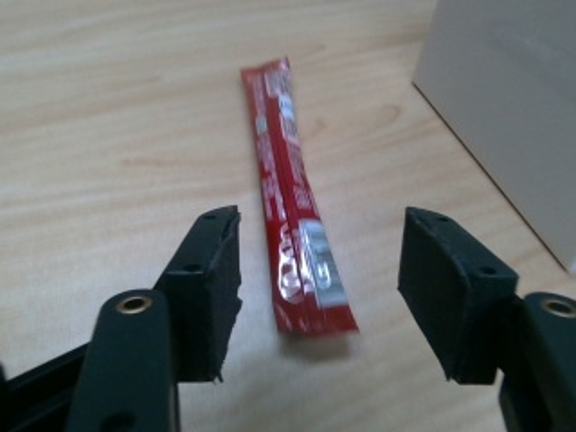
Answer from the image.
Locate a red stick sachet with one point.
Answer:
column 294, row 207
How far is pixel column 420, row 159 located from pixel column 114, row 132? Report lengths in cm. No need to be exact. Don't use digits.
Answer:
fifteen centimetres
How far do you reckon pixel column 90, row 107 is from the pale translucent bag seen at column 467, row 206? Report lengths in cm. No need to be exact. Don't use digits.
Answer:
pale translucent bag not visible
